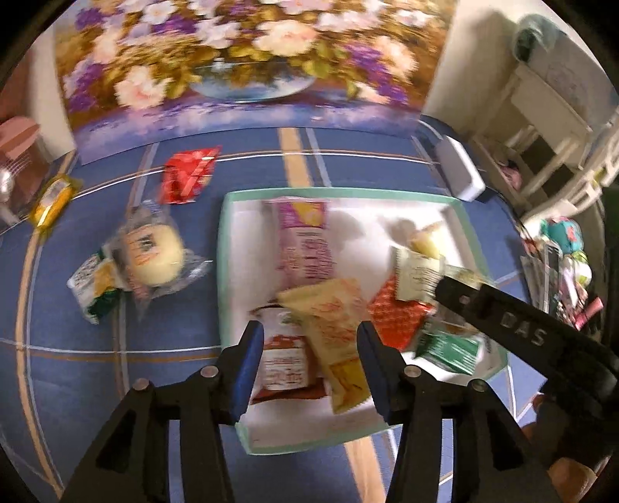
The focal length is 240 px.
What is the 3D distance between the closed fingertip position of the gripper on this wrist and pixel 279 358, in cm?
5.5

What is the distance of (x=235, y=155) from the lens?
274 mm

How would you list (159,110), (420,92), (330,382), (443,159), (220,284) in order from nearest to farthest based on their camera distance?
(330,382) < (220,284) < (159,110) < (420,92) < (443,159)

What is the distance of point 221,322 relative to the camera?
169mm

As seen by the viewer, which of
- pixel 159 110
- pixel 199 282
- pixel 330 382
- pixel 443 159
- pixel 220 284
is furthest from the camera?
pixel 443 159

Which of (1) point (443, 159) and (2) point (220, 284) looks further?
(1) point (443, 159)

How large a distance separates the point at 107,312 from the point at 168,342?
80mm

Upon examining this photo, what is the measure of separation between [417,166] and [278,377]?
13.83 inches

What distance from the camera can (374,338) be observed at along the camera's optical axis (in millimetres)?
100

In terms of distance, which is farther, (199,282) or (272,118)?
(272,118)

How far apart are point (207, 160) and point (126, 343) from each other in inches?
7.88

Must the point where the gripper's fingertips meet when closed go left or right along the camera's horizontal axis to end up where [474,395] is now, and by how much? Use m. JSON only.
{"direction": "right", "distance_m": 0.057}

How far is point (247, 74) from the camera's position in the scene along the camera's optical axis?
22.8cm

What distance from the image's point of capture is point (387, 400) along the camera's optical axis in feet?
0.22

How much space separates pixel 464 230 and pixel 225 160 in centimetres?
32.4

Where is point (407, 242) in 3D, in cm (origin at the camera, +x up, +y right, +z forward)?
(2.7, 11.5, 25.9)

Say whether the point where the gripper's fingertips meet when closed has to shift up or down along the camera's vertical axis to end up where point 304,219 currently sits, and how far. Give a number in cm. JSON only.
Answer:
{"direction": "up", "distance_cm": 7.5}

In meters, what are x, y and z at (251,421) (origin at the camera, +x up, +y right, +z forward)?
(-0.130, -0.048, 0.164)

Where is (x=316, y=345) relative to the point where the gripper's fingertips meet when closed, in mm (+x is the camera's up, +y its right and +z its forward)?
(-22, 6, 31)

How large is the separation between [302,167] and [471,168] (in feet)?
0.86

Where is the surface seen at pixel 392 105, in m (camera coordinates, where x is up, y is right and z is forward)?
(0.256, 0.133, 0.298)

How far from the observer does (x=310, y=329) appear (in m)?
0.16

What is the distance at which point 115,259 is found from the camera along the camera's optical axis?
0.565 ft

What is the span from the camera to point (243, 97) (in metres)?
0.26

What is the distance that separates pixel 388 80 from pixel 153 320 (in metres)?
0.43

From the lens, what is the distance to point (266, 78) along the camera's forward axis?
0.24 metres

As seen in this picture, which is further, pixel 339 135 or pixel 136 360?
pixel 339 135
